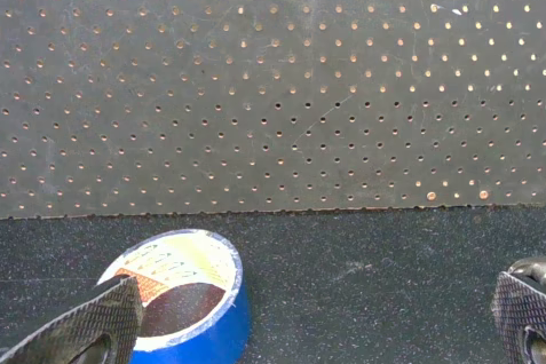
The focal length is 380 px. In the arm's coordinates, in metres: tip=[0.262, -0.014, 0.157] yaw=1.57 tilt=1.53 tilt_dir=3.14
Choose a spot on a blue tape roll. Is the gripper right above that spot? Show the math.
Blue tape roll: pixel (207, 345)
Where the gripper would land: below the picture
Error right in the picture ≈ -0.063 m
Error up in the picture ≈ 0.057 m
Picture right, in the arm's axes = (cos(yaw), sin(yaw)) = (cos(1.57), sin(1.57)) = (0.001, 1.000)
Picture up, in the arm's axes = (-sin(yaw), cos(yaw)) = (-1.000, 0.001)
Move = error right × picture right + error up × picture up = -0.063 × (0.001, 1.000) + 0.057 × (-1.000, 0.001) = (-0.057, -0.063) m
New position = tip + move = (0.262, -0.014) + (-0.057, -0.063) = (0.205, -0.077) m
Distance to move = √((-0.057)² + (-0.063)²) = 0.085 m
Lined up (within 0.02 m)? 0.085 ≥ 0.02, so no
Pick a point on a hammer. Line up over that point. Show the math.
Hammer: pixel (545, 269)
Where the gripper would land: below the picture
Error right in the picture ≈ 0.170 m
Error up in the picture ≈ 0.135 m
Picture right, in the arm's axes = (cos(yaw), sin(yaw)) = (cos(1.57), sin(1.57)) = (0.001, 1.000)
Picture up, in the arm's axes = (-sin(yaw), cos(yaw)) = (-1.000, 0.001)
Move = error right × picture right + error up × picture up = 0.170 × (0.001, 1.000) + 0.135 × (-1.000, 0.001) = (-0.135, 0.170) m
New position = tip + move = (0.262, -0.014) + (-0.135, 0.170) = (0.127, 0.156) m
Distance to move = √((-0.135)² + 0.170²) = 0.217 m
Lined up before moving (within 0.02 m)? 0.217 ≥ 0.02, so no
